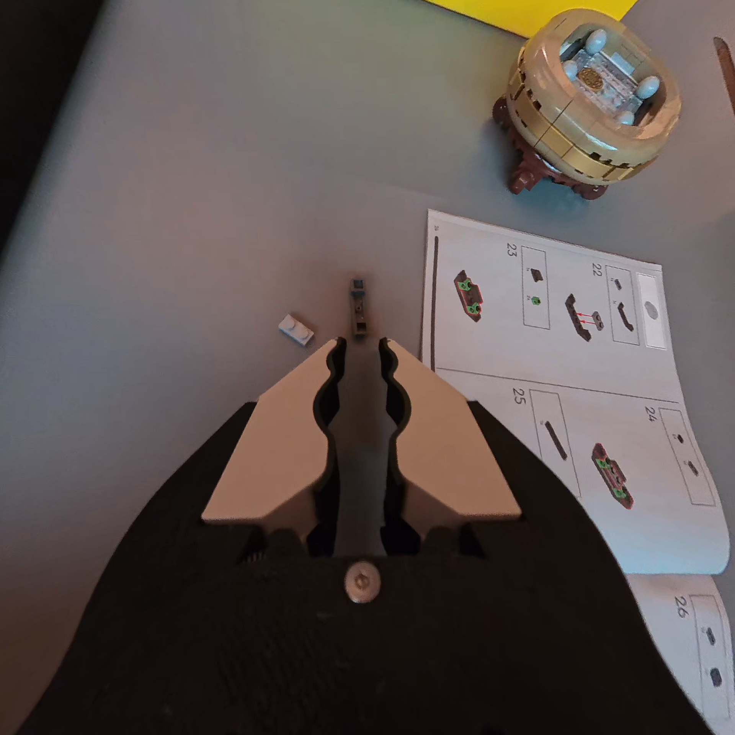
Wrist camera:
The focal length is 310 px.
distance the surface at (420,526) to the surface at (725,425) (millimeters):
256
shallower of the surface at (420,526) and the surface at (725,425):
surface at (420,526)
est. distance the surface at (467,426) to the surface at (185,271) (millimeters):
148
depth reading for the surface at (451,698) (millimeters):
39
